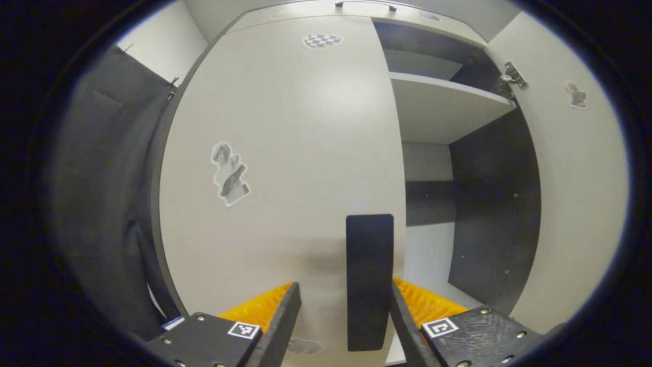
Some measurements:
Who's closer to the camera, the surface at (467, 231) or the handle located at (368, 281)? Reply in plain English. Between the surface at (467, 231) and the handle located at (368, 281), the lens is nearest to the handle located at (368, 281).
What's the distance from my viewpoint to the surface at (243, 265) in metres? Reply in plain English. The distance between the camera and the surface at (243, 265) comes out to 0.150 m.
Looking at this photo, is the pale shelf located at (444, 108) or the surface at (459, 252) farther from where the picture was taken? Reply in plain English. Seen from the camera, of the pale shelf located at (444, 108) and the surface at (459, 252) the further one is the surface at (459, 252).
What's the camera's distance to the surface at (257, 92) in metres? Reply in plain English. The estimated depth of the surface at (257, 92) from the camera is 0.174 m.
